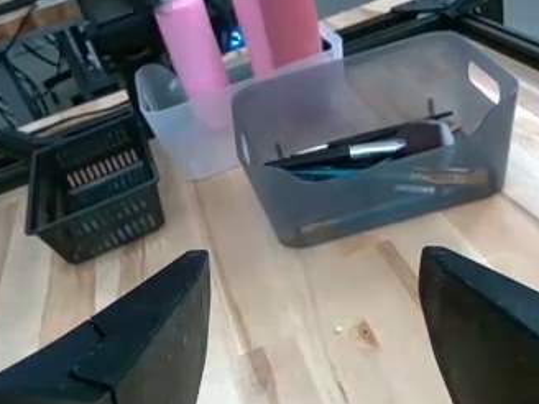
can u tell if the pink bottles at 245,15 is left or right of gripper left
What's the approach distance from the fingertips to the pink bottles at 245,15 (cm)? Just the number. 43.6
